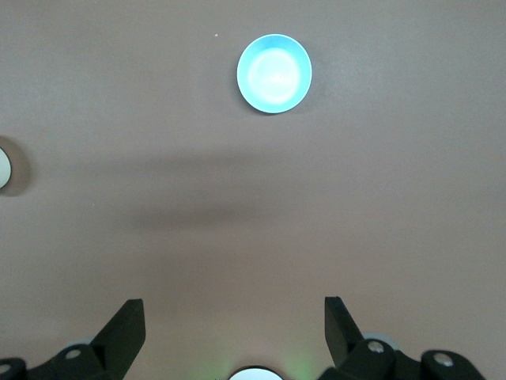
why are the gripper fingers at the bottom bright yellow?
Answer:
they're not yellow, the gripper fingers are black.
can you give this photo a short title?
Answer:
gripper above a plain surface
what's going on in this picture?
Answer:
a black two-fingered gripper is over a plain greyish-brown surface, with a round light-blue object ahead of it and pale rounded things partly visible at the left and bottom edges.
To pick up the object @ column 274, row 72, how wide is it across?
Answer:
124 millimetres.
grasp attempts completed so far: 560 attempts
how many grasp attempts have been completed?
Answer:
560 attempts
